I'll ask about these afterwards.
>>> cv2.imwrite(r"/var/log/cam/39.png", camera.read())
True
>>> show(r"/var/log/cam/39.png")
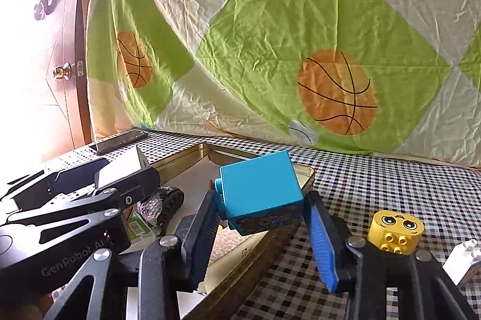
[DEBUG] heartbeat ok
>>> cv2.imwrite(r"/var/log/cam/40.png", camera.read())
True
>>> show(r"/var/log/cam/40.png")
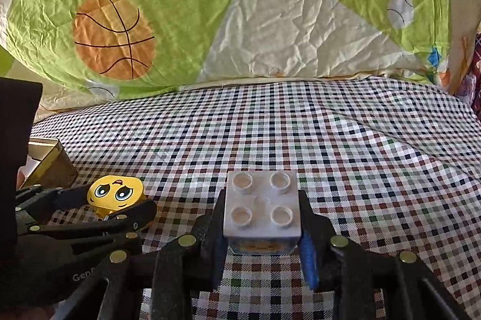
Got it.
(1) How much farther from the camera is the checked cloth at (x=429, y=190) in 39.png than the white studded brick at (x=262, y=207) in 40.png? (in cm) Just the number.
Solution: 21.8
